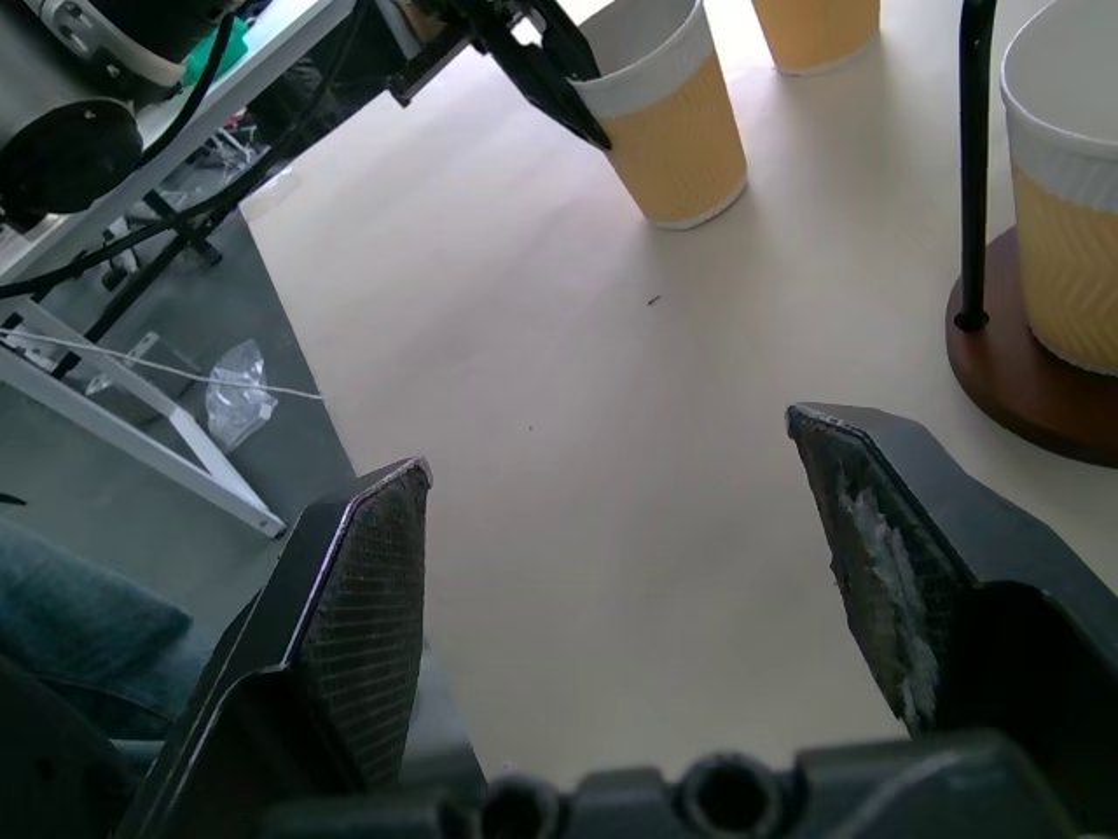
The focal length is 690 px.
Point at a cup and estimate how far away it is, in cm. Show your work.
Position in the image: (661, 105)
Endpoints: (605, 128), (727, 93)
Apparent span = sqrt((727 - 605)**2 + (128 - 93)**2) = 127 px
Real span ~ 5.8 cm
Depth = focal length * real span / apparent span = 690 * 5.8 / 127 = 31.5 cm
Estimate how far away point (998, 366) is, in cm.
22.1
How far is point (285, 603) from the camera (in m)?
0.066
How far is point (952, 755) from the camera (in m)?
0.050
